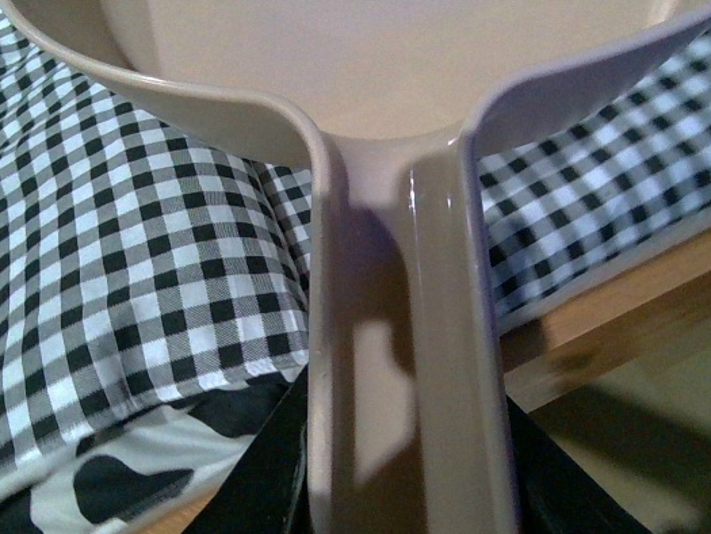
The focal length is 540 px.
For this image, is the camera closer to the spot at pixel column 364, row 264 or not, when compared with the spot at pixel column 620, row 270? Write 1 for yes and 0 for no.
1
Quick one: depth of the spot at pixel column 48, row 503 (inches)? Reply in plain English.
Around 10.8 inches.
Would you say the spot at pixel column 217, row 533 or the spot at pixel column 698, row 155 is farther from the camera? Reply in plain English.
Probably the spot at pixel column 698, row 155.
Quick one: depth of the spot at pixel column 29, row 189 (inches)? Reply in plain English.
Its depth is about 11.6 inches.
